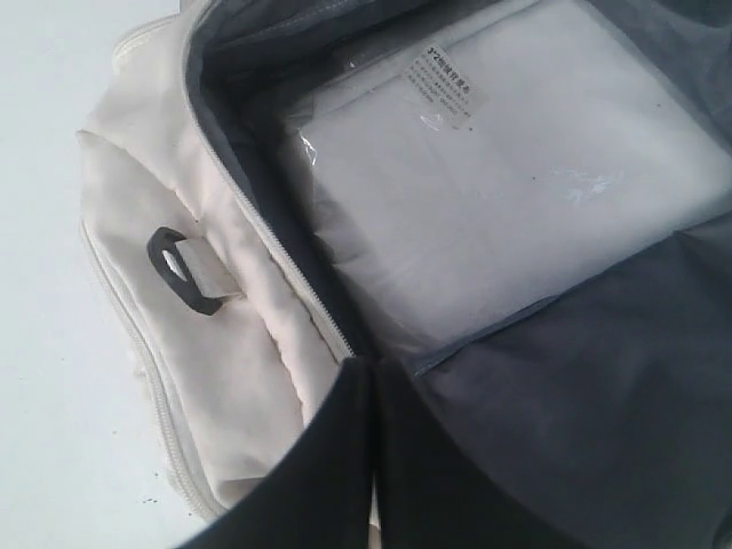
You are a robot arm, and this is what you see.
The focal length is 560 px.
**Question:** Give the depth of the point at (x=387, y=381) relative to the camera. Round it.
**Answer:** About 0.10 m

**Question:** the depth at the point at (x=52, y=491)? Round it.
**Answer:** About 0.38 m

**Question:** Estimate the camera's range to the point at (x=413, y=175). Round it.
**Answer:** About 0.35 m

